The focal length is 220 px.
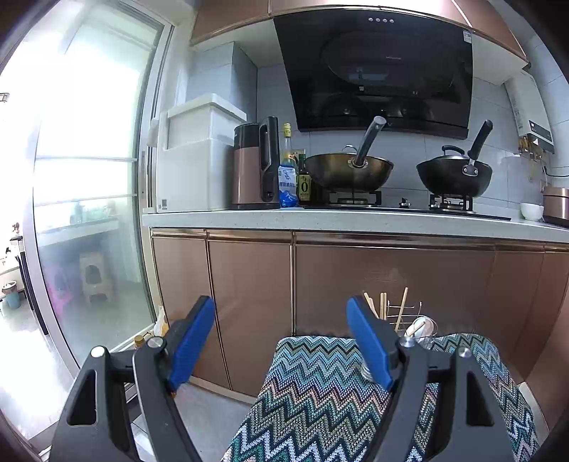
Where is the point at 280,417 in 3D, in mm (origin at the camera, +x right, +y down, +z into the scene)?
(-2, 322, 298)

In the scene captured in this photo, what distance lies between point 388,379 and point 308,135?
1.120m

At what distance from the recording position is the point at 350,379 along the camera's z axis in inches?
15.10

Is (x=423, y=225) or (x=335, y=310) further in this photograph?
(x=335, y=310)

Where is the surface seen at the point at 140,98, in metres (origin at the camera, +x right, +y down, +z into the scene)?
(-0.683, -0.679, 0.725)

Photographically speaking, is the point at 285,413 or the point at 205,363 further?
the point at 205,363

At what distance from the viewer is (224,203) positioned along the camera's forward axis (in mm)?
641

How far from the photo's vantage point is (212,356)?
0.711 meters

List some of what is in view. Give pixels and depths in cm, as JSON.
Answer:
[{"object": "copper-and-black kettle", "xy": [256, 167], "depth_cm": 58.1}, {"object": "zigzag-patterned cloth", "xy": [320, 402], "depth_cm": 33.0}]

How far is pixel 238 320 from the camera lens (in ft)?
2.082

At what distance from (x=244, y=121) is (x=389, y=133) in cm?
69.5

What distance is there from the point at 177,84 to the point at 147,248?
78.8 cm

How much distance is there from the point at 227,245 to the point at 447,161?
72.6cm

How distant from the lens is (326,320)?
550mm

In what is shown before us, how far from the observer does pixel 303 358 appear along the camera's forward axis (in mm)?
466

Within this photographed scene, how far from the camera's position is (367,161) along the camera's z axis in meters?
0.586

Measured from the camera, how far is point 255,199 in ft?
1.957

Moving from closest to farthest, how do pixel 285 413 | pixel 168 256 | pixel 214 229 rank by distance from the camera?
pixel 285 413 → pixel 214 229 → pixel 168 256
